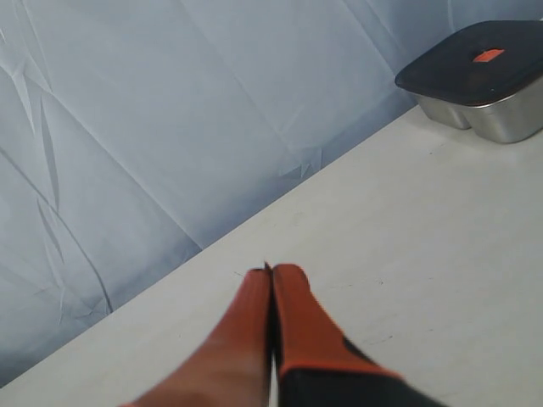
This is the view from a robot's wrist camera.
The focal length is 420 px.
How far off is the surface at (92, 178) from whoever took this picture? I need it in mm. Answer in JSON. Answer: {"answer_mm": 842}
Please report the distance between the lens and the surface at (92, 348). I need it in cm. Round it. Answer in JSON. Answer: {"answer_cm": 74}
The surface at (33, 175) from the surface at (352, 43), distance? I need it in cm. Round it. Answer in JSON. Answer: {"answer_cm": 67}
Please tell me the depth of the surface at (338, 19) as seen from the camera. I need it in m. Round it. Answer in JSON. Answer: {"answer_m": 0.76}
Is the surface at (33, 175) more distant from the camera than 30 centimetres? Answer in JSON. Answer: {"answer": true}
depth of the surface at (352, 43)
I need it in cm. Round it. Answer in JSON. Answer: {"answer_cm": 78}
